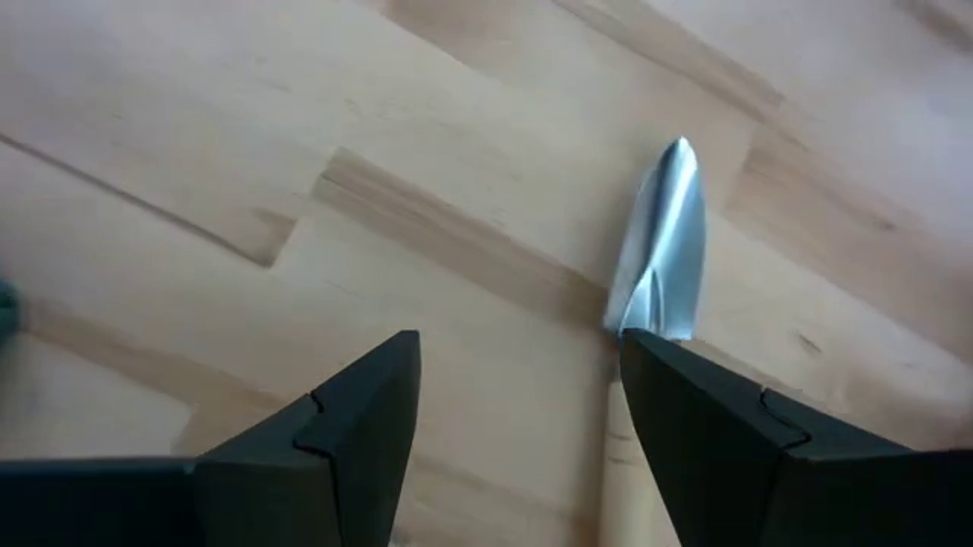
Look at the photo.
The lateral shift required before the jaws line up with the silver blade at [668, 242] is 5.0 centimeters right.
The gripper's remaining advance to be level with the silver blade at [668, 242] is 6.0 centimeters.
